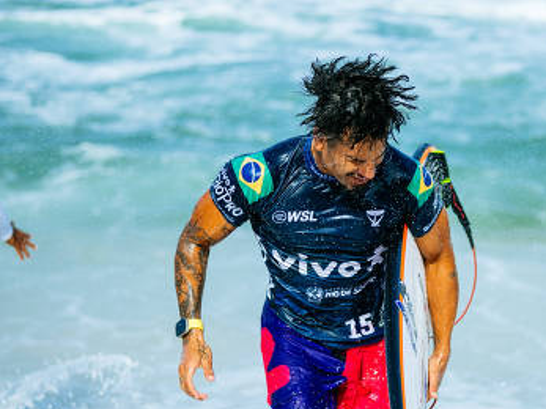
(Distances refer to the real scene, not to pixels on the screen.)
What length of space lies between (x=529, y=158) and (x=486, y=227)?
3.19 m

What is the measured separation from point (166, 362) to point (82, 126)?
8919 mm

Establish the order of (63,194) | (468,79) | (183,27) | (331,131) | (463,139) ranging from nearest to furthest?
(331,131) < (63,194) < (463,139) < (468,79) < (183,27)

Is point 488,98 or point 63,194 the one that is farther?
point 488,98

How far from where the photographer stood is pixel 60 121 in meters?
15.8

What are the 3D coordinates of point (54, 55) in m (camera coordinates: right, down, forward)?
(-4.11, -2.80, 20.07)

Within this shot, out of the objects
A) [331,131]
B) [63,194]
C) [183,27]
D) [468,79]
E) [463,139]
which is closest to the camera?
[331,131]

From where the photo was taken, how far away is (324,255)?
373 centimetres

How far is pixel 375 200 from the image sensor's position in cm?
365

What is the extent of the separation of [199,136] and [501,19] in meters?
10.7

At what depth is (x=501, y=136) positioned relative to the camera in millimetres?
15072

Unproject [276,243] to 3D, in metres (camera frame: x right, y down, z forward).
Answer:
(0.01, 0.14, 3.77)

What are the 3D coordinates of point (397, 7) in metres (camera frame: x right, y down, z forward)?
(2.91, -4.61, 24.27)

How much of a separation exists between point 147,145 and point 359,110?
11427mm

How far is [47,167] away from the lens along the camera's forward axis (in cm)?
1360

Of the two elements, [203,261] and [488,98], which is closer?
[203,261]

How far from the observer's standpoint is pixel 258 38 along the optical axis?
2122 centimetres

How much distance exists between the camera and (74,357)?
23.7 ft

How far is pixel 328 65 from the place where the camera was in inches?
143

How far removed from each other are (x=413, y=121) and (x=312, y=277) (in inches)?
496

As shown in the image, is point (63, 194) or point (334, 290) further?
point (63, 194)

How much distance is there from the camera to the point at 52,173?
43.8 feet

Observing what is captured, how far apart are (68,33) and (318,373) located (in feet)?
62.4
